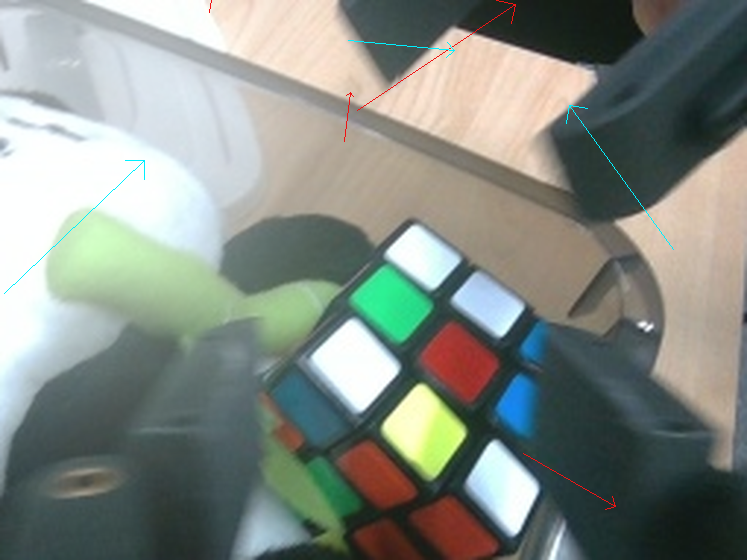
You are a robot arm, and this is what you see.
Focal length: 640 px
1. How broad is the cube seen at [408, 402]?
Roughly 52 millimeters.
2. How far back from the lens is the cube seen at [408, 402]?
Roughly 124 millimeters.
